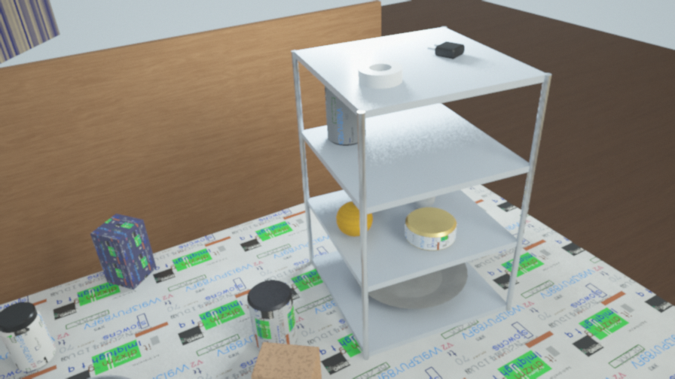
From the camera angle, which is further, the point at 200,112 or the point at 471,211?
the point at 200,112

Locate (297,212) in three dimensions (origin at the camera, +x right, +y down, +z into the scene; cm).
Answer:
(-9.5, 5.4, 127.7)

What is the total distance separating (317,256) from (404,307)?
238mm

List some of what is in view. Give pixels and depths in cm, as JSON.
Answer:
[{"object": "can", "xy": [430, 228], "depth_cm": 88.0}, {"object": "box", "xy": [123, 250], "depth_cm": 102.2}, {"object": "plug", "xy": [448, 50], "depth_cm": 81.2}]

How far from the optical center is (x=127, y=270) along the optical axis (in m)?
1.041

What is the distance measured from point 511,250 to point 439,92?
1.763 feet

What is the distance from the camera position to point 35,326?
0.875m

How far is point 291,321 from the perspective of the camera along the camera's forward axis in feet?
2.938

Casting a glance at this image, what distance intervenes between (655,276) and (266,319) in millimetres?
1897

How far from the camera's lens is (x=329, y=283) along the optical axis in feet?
3.424

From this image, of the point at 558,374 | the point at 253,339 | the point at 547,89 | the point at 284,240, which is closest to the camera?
the point at 547,89

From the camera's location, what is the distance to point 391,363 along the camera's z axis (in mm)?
888

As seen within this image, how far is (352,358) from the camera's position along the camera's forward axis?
90.0 cm

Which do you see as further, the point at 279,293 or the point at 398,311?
the point at 398,311

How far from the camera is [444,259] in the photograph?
2.844ft

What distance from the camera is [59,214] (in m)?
1.330

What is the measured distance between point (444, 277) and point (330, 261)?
0.229 m

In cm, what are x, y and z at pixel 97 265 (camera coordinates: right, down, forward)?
(-64.0, 20.2, 144.1)
